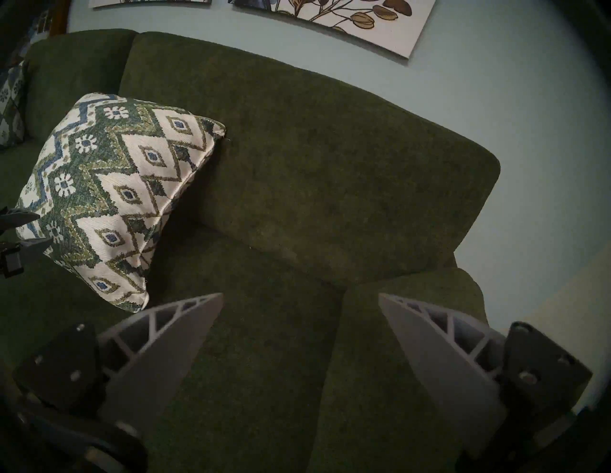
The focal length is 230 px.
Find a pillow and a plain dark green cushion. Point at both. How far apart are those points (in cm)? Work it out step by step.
Pillow: pixel (115, 166), depth: about 34.9 cm
Plain dark green cushion: pixel (327, 178), depth: about 49.2 cm
Offset in the image plane: about 36.9 cm
Depth offset = 49.2 - 34.9 = 14.3 cm
Distance = sqrt(offset in the image plane^2 + depth offset^2) = sqrt(36.9^2 + 14.3^2) = 39.6 cm
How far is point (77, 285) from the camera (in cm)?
40.0
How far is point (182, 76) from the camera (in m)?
0.489
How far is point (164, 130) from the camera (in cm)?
39.6
